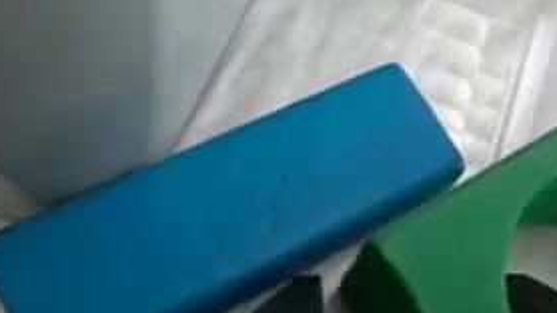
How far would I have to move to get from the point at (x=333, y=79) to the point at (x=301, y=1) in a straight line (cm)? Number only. 2.1
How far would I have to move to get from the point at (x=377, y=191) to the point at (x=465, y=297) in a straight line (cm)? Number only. 2.7
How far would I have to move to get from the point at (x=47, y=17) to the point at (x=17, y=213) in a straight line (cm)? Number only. 5.5
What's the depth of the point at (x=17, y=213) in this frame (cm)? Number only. 11.3
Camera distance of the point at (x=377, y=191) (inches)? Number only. 4.2
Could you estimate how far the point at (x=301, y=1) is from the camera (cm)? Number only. 14.5
